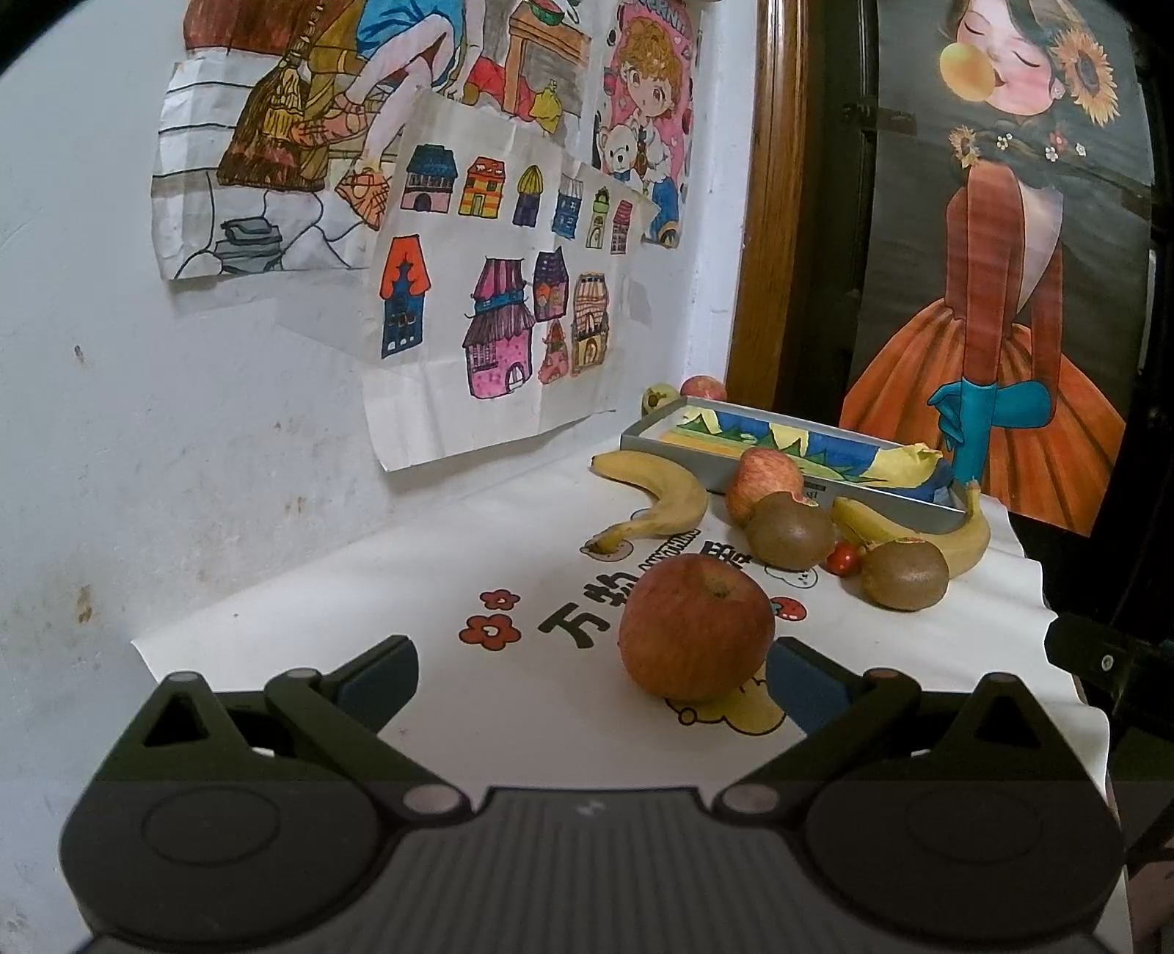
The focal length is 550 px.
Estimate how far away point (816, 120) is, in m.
0.668
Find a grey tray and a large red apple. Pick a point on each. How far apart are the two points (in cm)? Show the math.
Grey tray: at (943, 518), depth: about 40.7 cm
Large red apple: at (698, 624), depth: about 21.7 cm
Offset across the image: about 27.0 cm
Depth offset = 40.7 - 21.7 = 19.0 cm
Total distance = sqrt(offset across the image^2 + depth offset^2) = sqrt(27.0^2 + 19.0^2) = 33.0 cm
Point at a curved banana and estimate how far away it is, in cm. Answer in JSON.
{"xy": [682, 501], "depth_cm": 40.8}
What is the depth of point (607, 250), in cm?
52.3
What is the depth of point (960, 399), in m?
0.804
